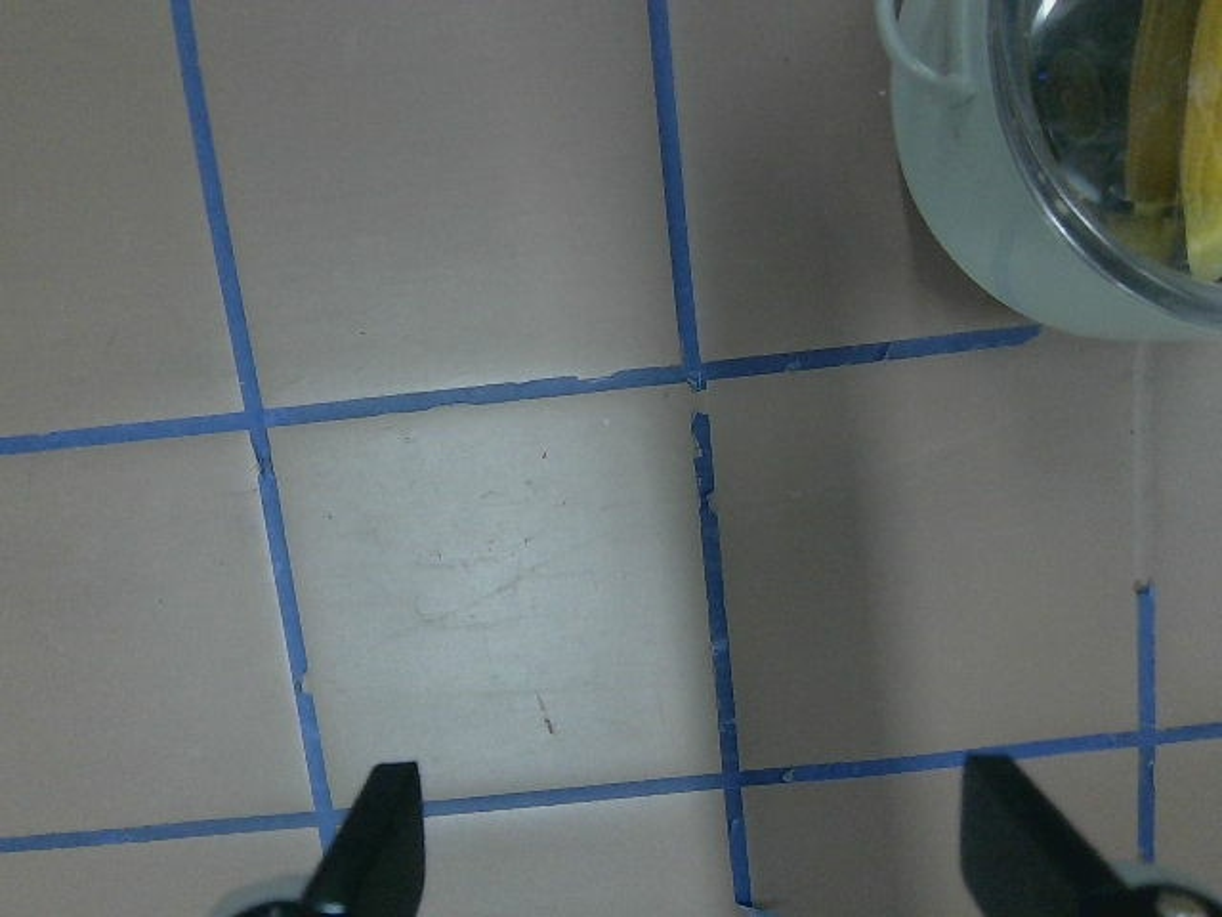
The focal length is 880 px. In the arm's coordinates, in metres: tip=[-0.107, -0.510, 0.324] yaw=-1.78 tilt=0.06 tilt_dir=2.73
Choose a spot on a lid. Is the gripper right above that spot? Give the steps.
Lid: pixel (1110, 85)
Spot straight below the gripper: (646, 467)
Gap right in the image ≈ 0.212 m
Gap up in the image ≈ 0.184 m
Image right, in the arm's axes = (cos(yaw), sin(yaw)) = (cos(-1.78), sin(-1.78)) = (-0.208, -0.978)
Image up, in the arm's axes = (-sin(yaw), cos(yaw)) = (0.978, -0.208)
Move = gap right * image right + gap up * image up = 0.212 * (-0.208, -0.978) + 0.184 * (0.978, -0.208) = (0.136, -0.246) m
New position = tip + move = (-0.107, -0.510) + (0.136, -0.246) = (0.029, -0.756) m
Length of the move = sqrt(0.136^2 + (-0.246)^2) = 0.281 m
Lined up (within 0.02 m)? 0.281 >= 0.02, so no
